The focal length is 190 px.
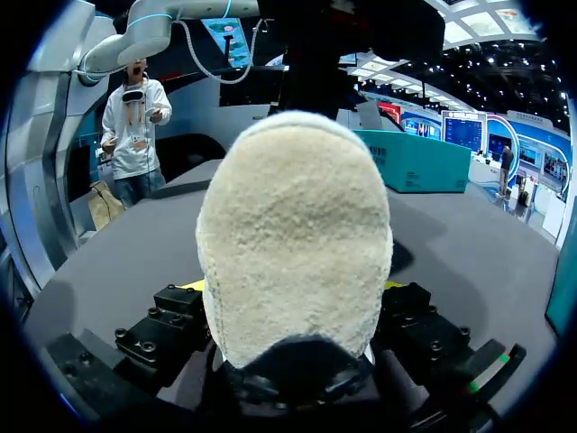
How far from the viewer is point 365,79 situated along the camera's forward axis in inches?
176.13

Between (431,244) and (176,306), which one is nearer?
(176,306)

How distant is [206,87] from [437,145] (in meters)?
2.765

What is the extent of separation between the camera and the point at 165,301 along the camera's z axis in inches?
2.51

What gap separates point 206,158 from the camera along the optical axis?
93.65 inches

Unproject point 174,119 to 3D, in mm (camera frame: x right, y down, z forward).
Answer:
(-1678, -1255, 2124)

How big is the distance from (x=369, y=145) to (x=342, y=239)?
54.6cm

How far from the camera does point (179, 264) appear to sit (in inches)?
6.78

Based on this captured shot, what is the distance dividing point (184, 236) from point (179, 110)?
108.71 inches

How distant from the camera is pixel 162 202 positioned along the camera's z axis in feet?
1.132

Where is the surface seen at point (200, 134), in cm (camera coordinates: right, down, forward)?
(-126.1, -100.0, 226.7)

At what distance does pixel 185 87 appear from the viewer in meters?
2.011

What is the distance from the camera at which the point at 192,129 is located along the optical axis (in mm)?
2222

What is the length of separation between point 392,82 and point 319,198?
6572 mm

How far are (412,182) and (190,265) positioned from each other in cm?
45.7

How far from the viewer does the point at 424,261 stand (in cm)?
17.1

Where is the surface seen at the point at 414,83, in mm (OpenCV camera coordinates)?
(3945, -4042, 4278)

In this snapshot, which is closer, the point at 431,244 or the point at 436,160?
the point at 431,244

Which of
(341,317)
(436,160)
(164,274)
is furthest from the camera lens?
(436,160)

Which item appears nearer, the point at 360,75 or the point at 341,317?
the point at 341,317

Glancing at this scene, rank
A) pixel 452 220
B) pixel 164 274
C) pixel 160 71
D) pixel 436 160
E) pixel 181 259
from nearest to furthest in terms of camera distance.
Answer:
pixel 164 274
pixel 181 259
pixel 452 220
pixel 436 160
pixel 160 71

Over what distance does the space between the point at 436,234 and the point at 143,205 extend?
1.819 ft

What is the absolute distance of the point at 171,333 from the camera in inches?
1.86
